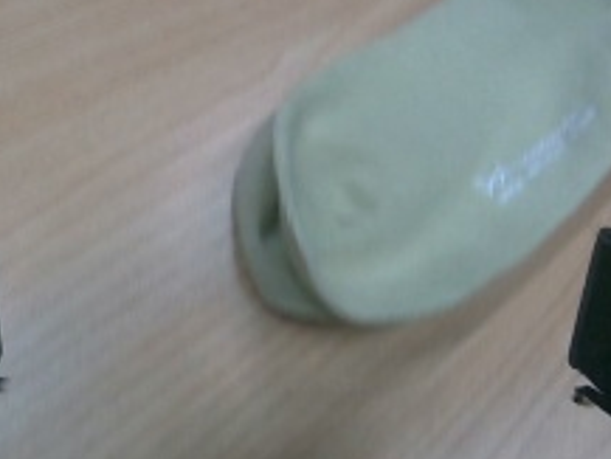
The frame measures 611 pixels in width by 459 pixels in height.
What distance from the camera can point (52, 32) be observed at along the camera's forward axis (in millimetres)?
187

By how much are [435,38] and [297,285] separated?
10.2 centimetres

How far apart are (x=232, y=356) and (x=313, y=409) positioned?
0.075ft

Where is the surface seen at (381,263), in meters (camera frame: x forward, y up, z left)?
(0.163, -0.009, -0.019)

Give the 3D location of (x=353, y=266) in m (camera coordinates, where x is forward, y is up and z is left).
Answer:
(0.160, -0.009, -0.012)

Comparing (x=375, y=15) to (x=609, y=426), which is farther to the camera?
(x=375, y=15)

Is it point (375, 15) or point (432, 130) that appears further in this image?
point (375, 15)

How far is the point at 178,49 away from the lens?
19.2 cm

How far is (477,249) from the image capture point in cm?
17.2

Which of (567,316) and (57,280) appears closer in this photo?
(57,280)

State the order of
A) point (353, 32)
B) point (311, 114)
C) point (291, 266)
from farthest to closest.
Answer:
point (353, 32), point (311, 114), point (291, 266)

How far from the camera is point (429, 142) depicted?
18.8 cm

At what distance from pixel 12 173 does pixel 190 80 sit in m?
0.061

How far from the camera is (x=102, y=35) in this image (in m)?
0.190

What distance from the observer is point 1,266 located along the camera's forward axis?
14.6 cm

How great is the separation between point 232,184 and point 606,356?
0.346ft

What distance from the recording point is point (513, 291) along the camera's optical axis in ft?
0.557

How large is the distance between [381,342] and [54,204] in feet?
0.304

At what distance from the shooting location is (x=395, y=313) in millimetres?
151

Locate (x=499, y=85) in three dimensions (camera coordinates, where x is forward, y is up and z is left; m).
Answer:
(0.204, 0.046, -0.061)

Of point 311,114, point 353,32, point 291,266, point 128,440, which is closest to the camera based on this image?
point 128,440

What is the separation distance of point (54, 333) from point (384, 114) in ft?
0.370

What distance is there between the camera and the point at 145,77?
0.604 feet
